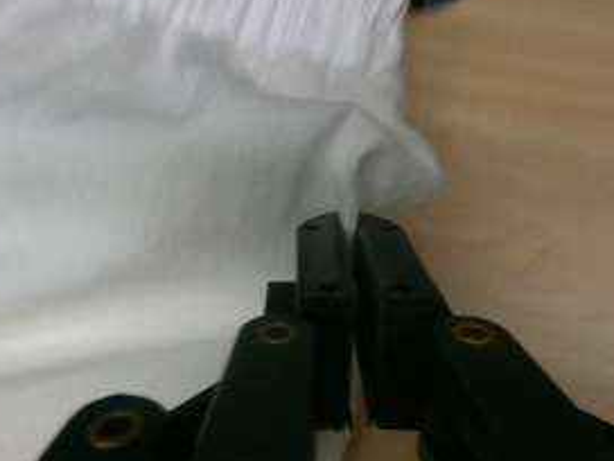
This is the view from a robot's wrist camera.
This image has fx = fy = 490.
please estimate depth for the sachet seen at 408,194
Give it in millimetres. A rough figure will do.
Sachet not found

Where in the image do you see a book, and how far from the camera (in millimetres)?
No book in view

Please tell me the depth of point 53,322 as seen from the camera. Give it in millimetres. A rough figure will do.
121

